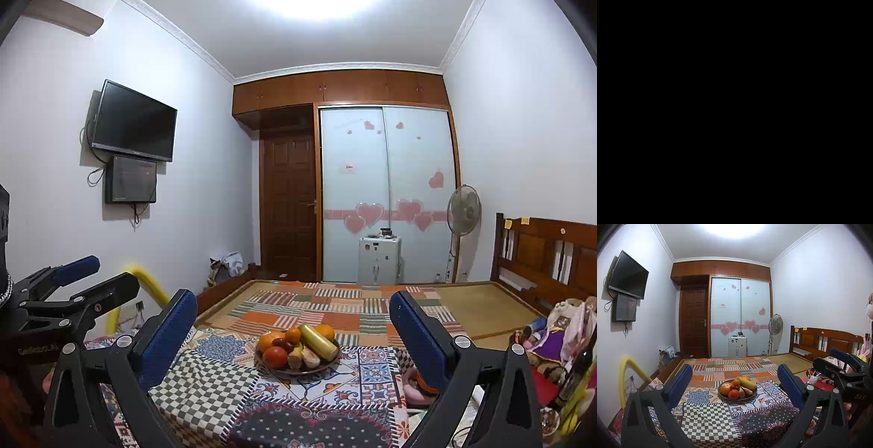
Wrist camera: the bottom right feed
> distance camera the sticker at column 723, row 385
Estimated at 45.2 cm.
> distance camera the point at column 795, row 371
Estimated at 105.0 cm.
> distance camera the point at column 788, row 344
Estimated at 194.9 cm.
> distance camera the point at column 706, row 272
Estimated at 212.0 cm.
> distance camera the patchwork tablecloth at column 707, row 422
Estimated at 26.7 cm.
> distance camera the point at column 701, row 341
Estimated at 288.9 cm.
